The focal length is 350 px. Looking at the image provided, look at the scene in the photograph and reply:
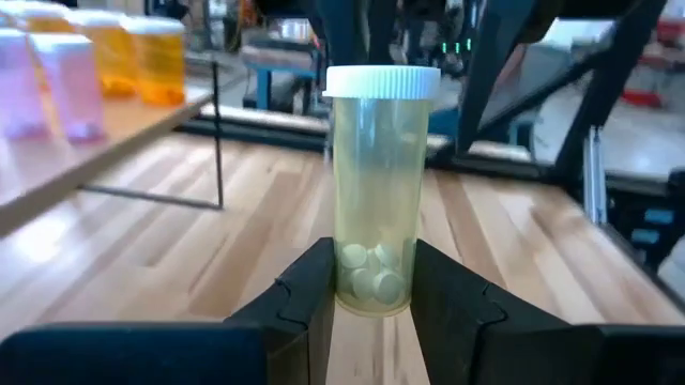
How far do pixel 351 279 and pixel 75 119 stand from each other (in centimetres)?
22.4

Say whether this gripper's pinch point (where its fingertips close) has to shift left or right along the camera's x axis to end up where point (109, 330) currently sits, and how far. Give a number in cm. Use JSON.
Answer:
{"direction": "left", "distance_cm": 3.4}

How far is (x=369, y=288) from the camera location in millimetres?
90

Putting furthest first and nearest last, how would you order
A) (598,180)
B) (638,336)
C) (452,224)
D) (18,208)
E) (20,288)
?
1. (598,180)
2. (452,224)
3. (20,288)
4. (18,208)
5. (638,336)

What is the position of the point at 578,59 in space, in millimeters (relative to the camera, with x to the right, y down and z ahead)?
(349, -203, 513)

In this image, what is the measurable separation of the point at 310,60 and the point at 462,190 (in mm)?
1200

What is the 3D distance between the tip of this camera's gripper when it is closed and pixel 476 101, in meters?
0.077

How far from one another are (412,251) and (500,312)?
3.2cm

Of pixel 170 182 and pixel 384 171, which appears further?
pixel 170 182

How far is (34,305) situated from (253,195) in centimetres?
24.8

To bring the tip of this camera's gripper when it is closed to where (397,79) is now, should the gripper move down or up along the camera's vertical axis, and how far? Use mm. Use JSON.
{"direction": "up", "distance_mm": 44}

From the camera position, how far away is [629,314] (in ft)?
1.147

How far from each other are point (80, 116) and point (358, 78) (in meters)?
0.221

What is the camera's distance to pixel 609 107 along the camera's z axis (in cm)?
52.5

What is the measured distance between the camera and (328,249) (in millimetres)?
94

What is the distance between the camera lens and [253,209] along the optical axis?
0.440 meters

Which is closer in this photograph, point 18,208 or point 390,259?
point 390,259

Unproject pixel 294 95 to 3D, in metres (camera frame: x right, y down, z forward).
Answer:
(-0.355, -0.710, 2.468)

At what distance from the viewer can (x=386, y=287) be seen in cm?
9.0

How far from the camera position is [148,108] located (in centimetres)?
29.5

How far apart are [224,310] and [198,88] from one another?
226 mm

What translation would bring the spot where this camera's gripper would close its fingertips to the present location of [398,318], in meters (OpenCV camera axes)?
(0.039, 0.093, 0.205)

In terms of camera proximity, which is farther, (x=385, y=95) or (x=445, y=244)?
(x=445, y=244)

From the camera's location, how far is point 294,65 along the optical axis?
1.563 metres

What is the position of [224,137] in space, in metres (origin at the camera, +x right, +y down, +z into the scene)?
(-0.218, -0.105, 0.626)

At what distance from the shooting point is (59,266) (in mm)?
319

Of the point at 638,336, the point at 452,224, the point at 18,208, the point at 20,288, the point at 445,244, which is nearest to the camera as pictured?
the point at 638,336
